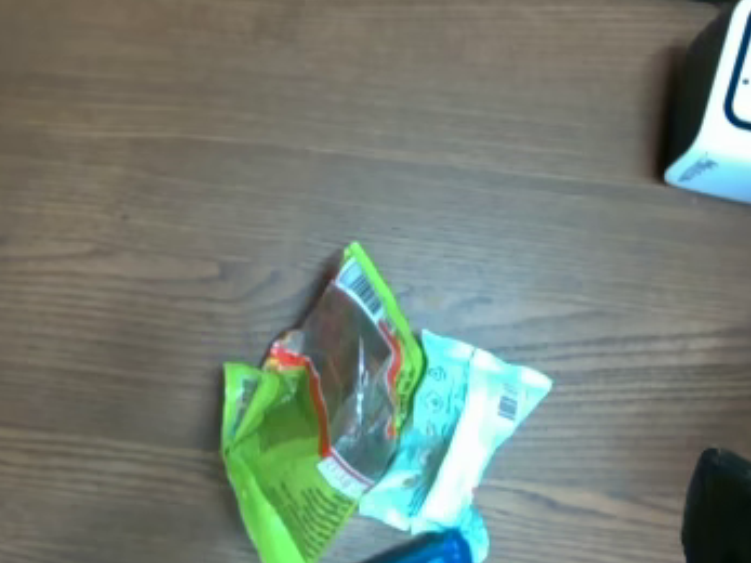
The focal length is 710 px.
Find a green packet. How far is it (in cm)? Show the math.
Position in the image: (317, 406)
Edge pixels: (236, 498), (411, 329)
Size in the image = √((411 − 236)² + (498 − 329)²) = 243 px
True size ≈ 14.6 cm
Depth = focal length × true size / size in the image = 710 × 14.6 / 243 = 42.7 cm
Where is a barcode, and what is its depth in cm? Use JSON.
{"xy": [351, 280], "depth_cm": 43.1}
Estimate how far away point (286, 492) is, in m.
0.404
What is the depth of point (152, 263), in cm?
48.2
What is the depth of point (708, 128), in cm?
46.0
